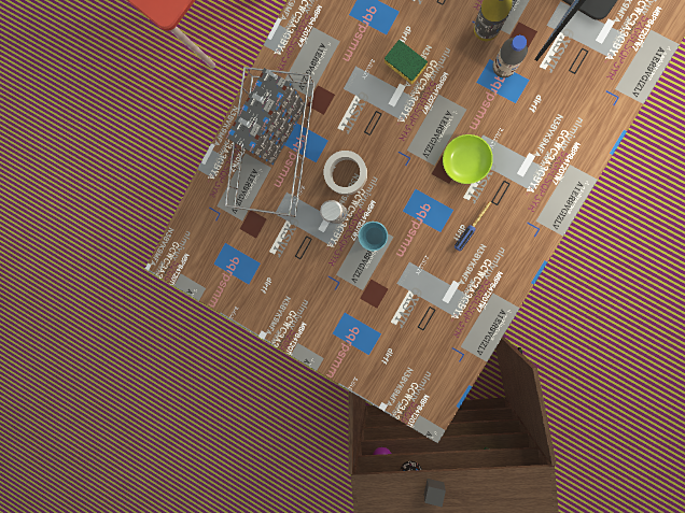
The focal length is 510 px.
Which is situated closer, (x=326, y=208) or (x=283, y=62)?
(x=326, y=208)

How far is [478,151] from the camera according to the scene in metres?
1.281

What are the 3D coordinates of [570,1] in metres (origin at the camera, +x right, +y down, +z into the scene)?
(0.555, -0.622, 1.241)

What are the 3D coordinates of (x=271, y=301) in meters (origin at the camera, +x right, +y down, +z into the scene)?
(-0.188, 0.121, 1.359)

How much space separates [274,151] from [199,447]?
1.675 meters

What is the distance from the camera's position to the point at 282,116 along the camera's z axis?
120.4 cm

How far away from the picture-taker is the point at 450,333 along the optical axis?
1312mm

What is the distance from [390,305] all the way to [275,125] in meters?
0.537

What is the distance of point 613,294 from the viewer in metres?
2.161

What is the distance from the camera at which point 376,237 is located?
1.319 meters

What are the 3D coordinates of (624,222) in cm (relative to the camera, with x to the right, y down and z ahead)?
(118.6, -14.5, 214.6)

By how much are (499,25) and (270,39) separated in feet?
1.878

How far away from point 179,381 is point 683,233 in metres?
2.300

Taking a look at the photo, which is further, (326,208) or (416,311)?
(416,311)

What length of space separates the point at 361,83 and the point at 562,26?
0.498 metres

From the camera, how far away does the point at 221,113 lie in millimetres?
2313

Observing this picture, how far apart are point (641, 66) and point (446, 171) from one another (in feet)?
1.744

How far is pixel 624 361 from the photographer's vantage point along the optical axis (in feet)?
7.109

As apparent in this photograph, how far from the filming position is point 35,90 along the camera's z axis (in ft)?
7.890

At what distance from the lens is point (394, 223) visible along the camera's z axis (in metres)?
1.316

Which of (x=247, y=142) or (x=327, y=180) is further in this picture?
(x=327, y=180)
